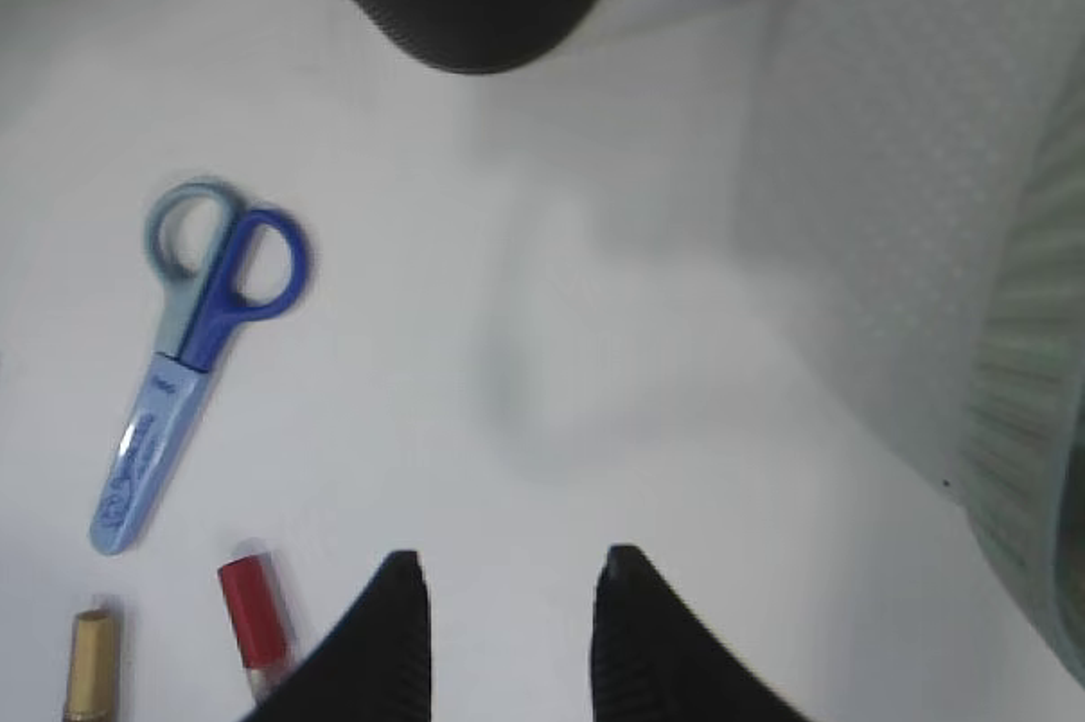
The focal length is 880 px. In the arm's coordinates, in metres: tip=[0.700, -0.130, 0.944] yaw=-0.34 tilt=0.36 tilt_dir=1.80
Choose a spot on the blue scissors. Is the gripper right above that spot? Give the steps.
Blue scissors: at (205, 351)
Going straight down, the gripper lands at: (591, 414)
Gap right in the image ≈ -0.122 m
Gap up in the image ≈ 0.017 m
Image right, in the arm's axes = (cos(yaw), sin(yaw)) = (cos(-0.34), sin(-0.34)) = (0.943, -0.333)
Image up, in the arm's axes = (-sin(yaw), cos(yaw)) = (0.333, 0.943)
Move = gap right × image right + gap up × image up = -0.122 × (0.943, -0.333) + 0.017 × (0.333, 0.943) = (-0.109, 0.057) m
New position = tip + move = (0.700, -0.130) + (-0.109, 0.057) = (0.591, -0.073) m
Length of the move = √((-0.109)² + 0.057²) = 0.123 m
Lined up (within 0.02 m)? 0.123 ≥ 0.02, so no
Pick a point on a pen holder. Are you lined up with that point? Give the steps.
Pen holder: at (475, 18)
Going straight down, the gripper lands at: (591, 414)
Gap right in the image ≈ -0.028 m
Gap up in the image ≈ 0.106 m
Image right, in the arm's axes = (cos(yaw), sin(yaw)) = (cos(-0.34), sin(-0.34)) = (0.943, -0.333)
Image up, in the arm's axes = (-sin(yaw), cos(yaw)) = (0.333, 0.943)
Move = gap right × image right + gap up × image up = -0.028 × (0.943, -0.333) + 0.106 × (0.333, 0.943) = (0.009, 0.109) m
New position = tip + move = (0.700, -0.130) + (0.009, 0.109) = (0.709, -0.021) m
Length of the move = √(0.009² + 0.109²) = 0.109 m
Lined up (within 0.02 m)? 0.109 ≥ 0.02, so no
